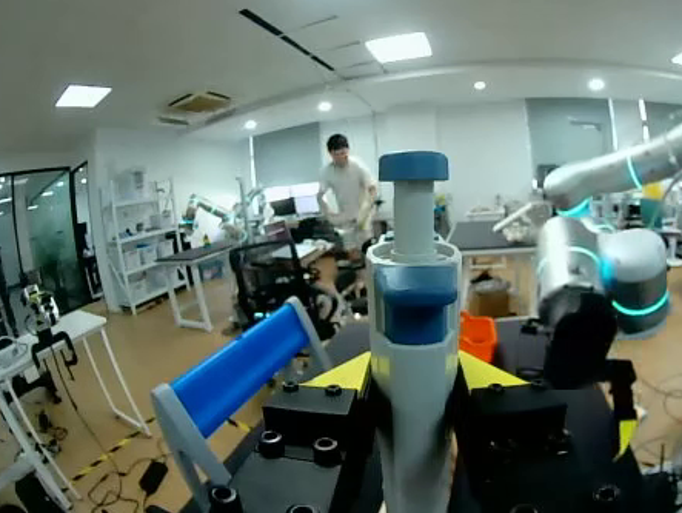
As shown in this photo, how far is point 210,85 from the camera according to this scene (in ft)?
10.72

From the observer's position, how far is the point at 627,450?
0.30 metres

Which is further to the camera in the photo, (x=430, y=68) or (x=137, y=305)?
(x=137, y=305)

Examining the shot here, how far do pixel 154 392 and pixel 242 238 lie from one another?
2.89 m

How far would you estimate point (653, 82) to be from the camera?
2490 mm

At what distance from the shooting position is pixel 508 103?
4.46 m

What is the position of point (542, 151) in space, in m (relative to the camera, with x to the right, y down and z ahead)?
(3.280, -1.731, 4.454)

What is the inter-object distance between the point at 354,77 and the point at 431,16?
1711 millimetres

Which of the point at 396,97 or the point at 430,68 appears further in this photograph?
the point at 396,97

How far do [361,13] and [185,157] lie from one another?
4129mm

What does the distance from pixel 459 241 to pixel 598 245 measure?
1.84 meters

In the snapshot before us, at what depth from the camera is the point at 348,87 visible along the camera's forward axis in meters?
3.83

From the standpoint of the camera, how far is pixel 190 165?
5.20 meters

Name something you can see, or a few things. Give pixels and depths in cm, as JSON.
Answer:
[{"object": "pipette", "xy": [411, 356], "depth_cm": 7.7}]

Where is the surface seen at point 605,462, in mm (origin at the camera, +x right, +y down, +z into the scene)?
(376, 338, 302)

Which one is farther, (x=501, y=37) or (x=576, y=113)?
(x=576, y=113)

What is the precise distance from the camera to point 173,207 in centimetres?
462.4

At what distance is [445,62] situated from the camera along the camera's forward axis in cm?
330.9
